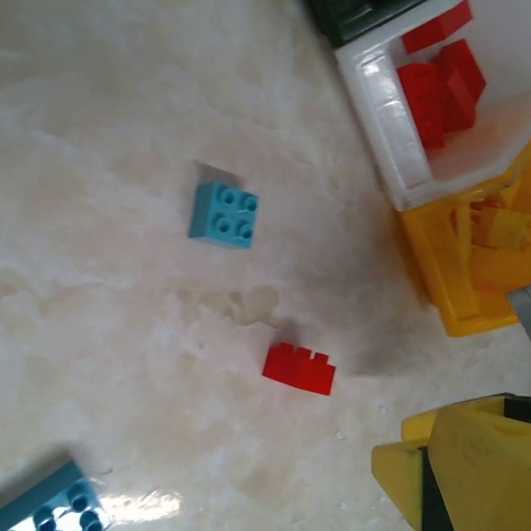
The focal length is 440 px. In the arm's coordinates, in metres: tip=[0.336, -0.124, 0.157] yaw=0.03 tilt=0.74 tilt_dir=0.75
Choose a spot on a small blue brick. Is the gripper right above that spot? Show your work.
Small blue brick: at (223, 213)
Where the gripper would land: (42, 338)
Error right in the image ≈ 0.090 m
Error up in the image ≈ 0.064 m
Image right, in the arm's axes = (cos(yaw), sin(yaw)) = (cos(0.03), sin(0.03)) = (1.000, 0.030)
Image up, in the arm's axes = (-sin(yaw), cos(yaw)) = (-0.030, 1.000)
Move = error right · image right + error up · image up = 0.090 · (1.000, 0.030) + 0.064 · (-0.030, 1.000) = (0.088, 0.067) m
Goal = tip + move = (0.336, -0.124) + (0.088, 0.067) = (0.424, -0.057) m
Length of the move = √(0.088² + 0.067²) = 0.111 m
Lined up (within 0.02 m)? 0.111 ≥ 0.02, so no
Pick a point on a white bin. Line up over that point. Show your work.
White bin: at (384, 127)
Where the gripper would land: (42, 338)
Error right in the image ≈ 0.209 m
Error up in the image ≈ 0.130 m
Image right, in the arm's axes = (cos(yaw), sin(yaw)) = (cos(0.03), sin(0.03)) = (1.000, 0.030)
Image up, in the arm's axes = (-sin(yaw), cos(yaw)) = (-0.030, 1.000)
Move = error right · image right + error up · image up = 0.209 · (1.000, 0.030) + 0.130 · (-0.030, 1.000) = (0.205, 0.136) m
Goal = tip + move = (0.336, -0.124) + (0.205, 0.136) = (0.541, 0.012) m
Length of the move = √(0.205² + 0.136²) = 0.246 m
Already lined up (within 0.02 m)? 0.246 ≥ 0.02, so no
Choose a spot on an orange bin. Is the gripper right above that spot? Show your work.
Orange bin: at (440, 273)
Where the gripper would land: (42, 338)
Error right in the image ≈ 0.280 m
Error up in the image ≈ 0.032 m
Image right, in the arm's axes = (cos(yaw), sin(yaw)) = (cos(0.03), sin(0.03)) = (1.000, 0.030)
Image up, in the arm's axes = (-sin(yaw), cos(yaw)) = (-0.030, 1.000)
Move = error right · image right + error up · image up = 0.280 · (1.000, 0.030) + 0.032 · (-0.030, 1.000) = (0.279, 0.040) m
Goal = tip + move = (0.336, -0.124) + (0.279, 0.040) = (0.615, -0.084) m
Length of the move = √(0.279² + 0.040²) = 0.282 m
Lined up (within 0.02 m)? 0.282 ≥ 0.02, so no
